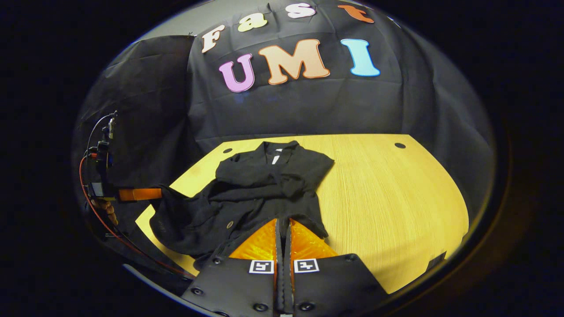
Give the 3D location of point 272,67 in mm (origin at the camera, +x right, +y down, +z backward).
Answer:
(-39, -698, -645)

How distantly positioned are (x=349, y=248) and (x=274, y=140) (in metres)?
0.65

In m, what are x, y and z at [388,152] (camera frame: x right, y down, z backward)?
(0.405, -0.081, -0.426)

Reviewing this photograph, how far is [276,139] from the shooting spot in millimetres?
736

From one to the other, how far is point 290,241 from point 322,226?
0.17 meters

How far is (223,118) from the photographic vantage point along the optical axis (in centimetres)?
95.9

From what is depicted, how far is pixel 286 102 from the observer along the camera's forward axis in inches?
30.19

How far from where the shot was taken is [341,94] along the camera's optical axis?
62.2 cm

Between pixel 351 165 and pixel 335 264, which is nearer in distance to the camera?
pixel 335 264

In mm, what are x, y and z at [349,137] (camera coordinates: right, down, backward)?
(323, -181, -599)

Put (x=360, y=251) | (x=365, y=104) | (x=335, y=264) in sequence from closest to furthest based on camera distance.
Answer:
(x=335, y=264)
(x=360, y=251)
(x=365, y=104)

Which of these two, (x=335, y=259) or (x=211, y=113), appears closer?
(x=335, y=259)

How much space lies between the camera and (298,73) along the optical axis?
0.63 metres

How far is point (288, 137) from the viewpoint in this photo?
73.4 cm

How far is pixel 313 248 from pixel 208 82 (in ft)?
4.00

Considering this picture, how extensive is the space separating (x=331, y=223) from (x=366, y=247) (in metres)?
0.10

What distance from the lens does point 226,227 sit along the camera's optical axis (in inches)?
10.98

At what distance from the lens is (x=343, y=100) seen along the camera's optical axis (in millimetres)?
637

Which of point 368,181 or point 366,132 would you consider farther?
point 366,132

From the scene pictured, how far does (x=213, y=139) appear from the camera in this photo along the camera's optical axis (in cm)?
110.6

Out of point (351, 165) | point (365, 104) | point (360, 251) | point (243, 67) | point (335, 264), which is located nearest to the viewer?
point (335, 264)

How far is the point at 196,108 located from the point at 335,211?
4.183ft

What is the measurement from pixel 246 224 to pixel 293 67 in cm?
87.3
